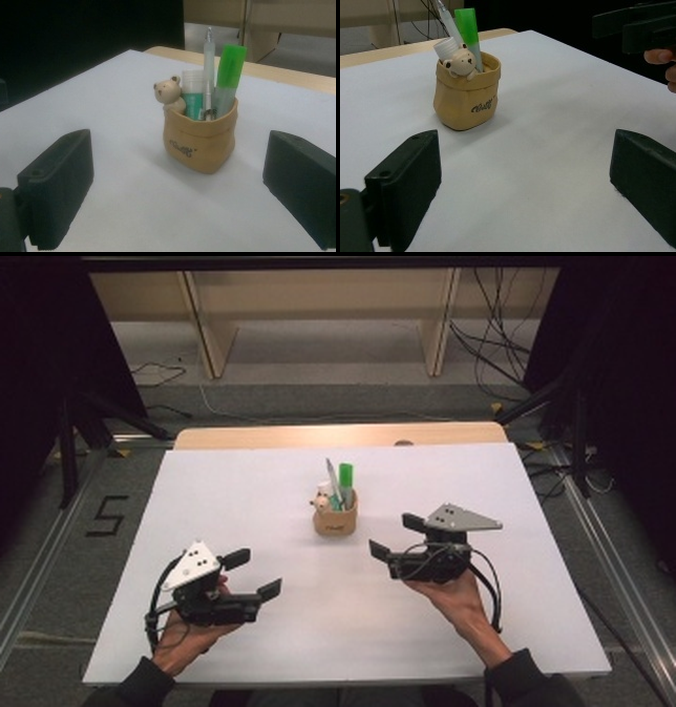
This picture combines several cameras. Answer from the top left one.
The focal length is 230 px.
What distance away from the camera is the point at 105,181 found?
0.899ft

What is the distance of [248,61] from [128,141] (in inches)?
69.52

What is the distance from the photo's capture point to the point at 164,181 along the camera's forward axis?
265 mm

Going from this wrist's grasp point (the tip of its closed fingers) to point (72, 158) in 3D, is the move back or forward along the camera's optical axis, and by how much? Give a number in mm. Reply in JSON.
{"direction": "back", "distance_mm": 39}

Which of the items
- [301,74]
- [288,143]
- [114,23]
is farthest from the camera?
[114,23]

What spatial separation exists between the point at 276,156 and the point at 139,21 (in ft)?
3.54

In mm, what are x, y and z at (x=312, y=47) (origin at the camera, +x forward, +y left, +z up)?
(2123, -1307, 711)

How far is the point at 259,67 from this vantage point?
0.50 meters

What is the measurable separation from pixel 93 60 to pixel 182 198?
0.78 metres

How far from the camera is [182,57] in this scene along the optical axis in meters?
0.59

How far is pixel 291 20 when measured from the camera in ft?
5.01

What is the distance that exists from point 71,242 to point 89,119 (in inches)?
8.33

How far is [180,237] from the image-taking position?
211mm

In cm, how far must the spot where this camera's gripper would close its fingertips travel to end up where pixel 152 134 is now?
22.0

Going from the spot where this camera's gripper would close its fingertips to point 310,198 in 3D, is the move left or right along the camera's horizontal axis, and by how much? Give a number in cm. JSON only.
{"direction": "right", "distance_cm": 4.3}

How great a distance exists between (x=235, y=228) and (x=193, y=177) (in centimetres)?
7.1

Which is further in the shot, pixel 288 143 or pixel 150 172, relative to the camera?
pixel 150 172

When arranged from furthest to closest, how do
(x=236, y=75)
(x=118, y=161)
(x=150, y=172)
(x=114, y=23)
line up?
(x=114, y=23), (x=118, y=161), (x=150, y=172), (x=236, y=75)

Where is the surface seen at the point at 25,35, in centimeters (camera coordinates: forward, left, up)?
(67.5, 43.7, 27.9)

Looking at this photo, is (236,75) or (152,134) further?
(152,134)

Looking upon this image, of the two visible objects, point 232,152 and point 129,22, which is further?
point 129,22

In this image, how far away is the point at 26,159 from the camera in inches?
12.67

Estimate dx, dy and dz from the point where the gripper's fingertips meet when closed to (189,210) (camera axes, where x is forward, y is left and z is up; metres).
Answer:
(0.119, -0.018, -0.079)

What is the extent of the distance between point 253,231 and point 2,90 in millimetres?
277

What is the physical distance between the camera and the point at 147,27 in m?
1.09

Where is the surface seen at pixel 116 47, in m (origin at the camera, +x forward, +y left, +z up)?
(0.963, 0.218, 0.334)

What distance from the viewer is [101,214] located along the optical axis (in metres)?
0.24
